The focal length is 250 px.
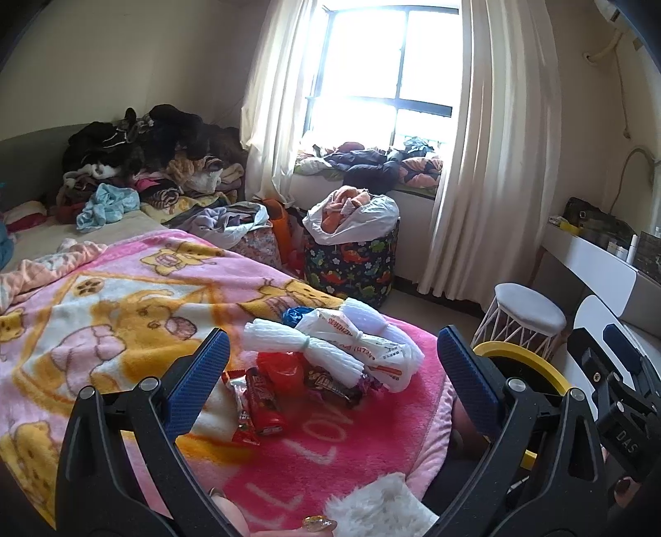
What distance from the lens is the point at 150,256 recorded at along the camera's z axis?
22.79 inches

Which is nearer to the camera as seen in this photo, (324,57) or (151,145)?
(151,145)

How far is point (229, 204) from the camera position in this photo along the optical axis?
1745 mm

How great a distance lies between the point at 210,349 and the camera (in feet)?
0.30

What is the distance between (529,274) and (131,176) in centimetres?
244.6

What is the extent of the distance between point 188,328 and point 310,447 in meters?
0.27

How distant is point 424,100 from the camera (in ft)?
6.00

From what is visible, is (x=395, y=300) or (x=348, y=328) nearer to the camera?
(x=348, y=328)

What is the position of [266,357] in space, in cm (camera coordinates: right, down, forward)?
(-7.1, 10.5, 26.0)

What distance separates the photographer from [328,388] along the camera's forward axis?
265 millimetres

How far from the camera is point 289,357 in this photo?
0.867 ft

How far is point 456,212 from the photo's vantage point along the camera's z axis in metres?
1.22

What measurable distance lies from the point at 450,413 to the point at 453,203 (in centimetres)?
116.7

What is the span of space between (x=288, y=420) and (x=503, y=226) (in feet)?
4.60

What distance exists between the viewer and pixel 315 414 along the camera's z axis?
26.0 centimetres

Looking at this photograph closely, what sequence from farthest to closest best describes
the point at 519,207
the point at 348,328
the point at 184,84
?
the point at 184,84 → the point at 519,207 → the point at 348,328

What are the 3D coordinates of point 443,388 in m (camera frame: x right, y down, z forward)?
(0.177, 0.197, 0.333)

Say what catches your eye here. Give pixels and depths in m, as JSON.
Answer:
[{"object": "pink blanket", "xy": [124, 314], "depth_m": 0.341}]
